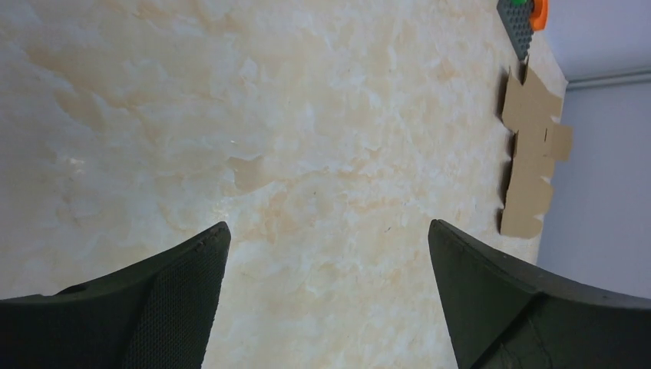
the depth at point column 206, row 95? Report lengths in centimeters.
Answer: 23.3
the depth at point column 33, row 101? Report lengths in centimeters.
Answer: 17.3
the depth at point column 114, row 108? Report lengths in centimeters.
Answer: 19.7
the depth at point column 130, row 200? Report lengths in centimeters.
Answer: 20.7
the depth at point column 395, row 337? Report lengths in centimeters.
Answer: 41.4
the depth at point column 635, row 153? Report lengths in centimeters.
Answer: 73.2
